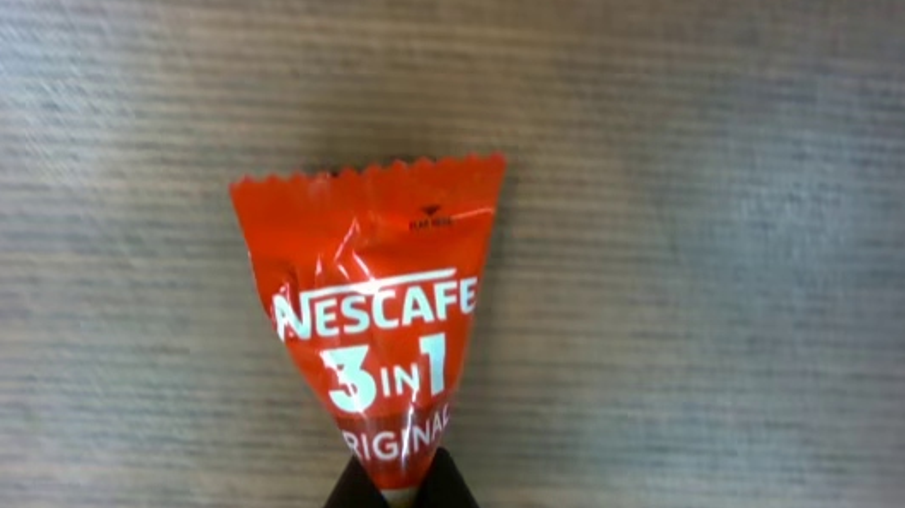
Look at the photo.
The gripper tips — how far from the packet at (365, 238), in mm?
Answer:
It's 45 mm.
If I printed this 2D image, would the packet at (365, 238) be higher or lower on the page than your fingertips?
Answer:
The packet at (365, 238) is higher in the 2D image.
